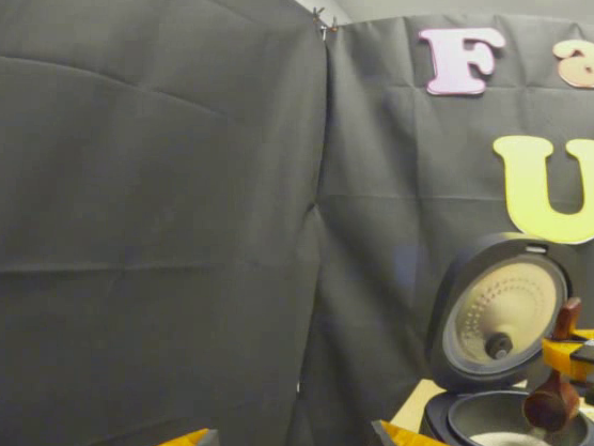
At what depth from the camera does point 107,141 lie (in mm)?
552

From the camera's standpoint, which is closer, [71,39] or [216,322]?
[71,39]

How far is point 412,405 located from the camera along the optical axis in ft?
2.384

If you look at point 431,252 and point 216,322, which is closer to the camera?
point 216,322

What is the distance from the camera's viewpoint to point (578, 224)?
0.671m

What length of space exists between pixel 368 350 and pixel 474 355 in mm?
551

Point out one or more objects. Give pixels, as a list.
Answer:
- wooden spoon (552, 401)
- rice cooker (512, 425)

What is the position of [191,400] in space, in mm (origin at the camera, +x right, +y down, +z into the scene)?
(-239, 444, 640)

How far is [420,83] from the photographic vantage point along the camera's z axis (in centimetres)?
101.5

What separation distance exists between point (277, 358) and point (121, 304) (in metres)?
0.497

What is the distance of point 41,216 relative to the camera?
447 mm

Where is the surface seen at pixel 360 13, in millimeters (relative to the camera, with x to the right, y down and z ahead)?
(583, -2261, 2607)

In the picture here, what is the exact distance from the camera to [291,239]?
37.95 inches

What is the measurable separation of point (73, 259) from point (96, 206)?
0.371 feet

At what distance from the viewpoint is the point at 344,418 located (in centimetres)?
98.1

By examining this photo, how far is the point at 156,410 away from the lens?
0.566 m

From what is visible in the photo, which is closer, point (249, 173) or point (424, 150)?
point (249, 173)

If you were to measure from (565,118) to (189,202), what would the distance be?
107.1 cm
